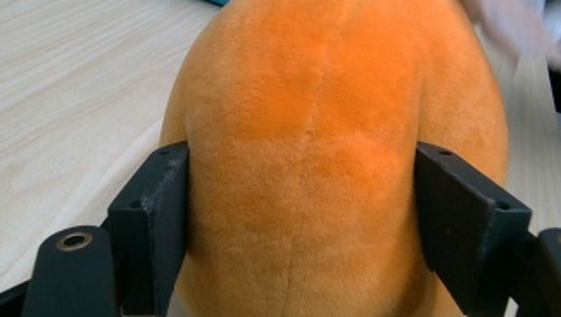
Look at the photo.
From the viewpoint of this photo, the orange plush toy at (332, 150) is 3.0 inches away.
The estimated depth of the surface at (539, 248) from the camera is 2.5 inches.
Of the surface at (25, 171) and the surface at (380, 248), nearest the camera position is the surface at (380, 248).
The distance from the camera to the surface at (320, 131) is 3.0 inches.
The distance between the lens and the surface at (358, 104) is 3.0 inches.
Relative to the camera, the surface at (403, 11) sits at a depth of 3.5 inches.
